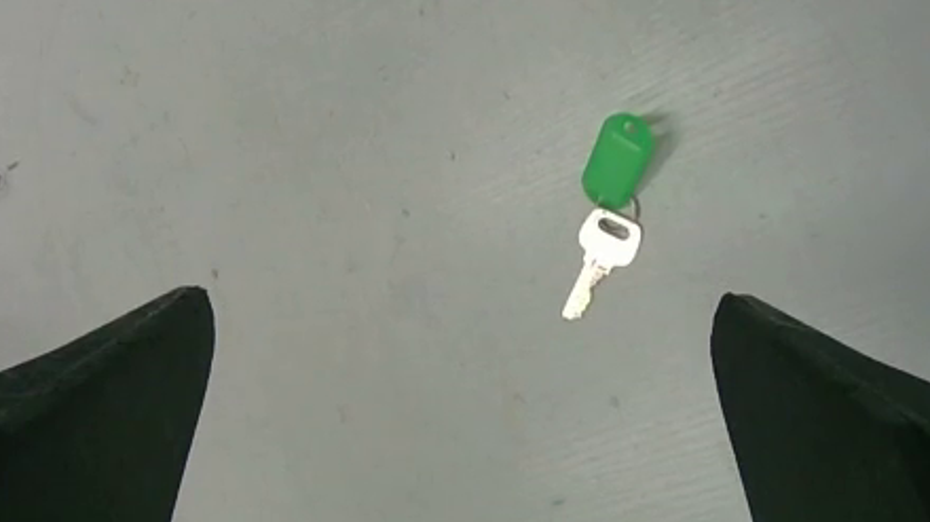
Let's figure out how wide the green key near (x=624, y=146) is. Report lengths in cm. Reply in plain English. Best guess: 2.3 centimetres.
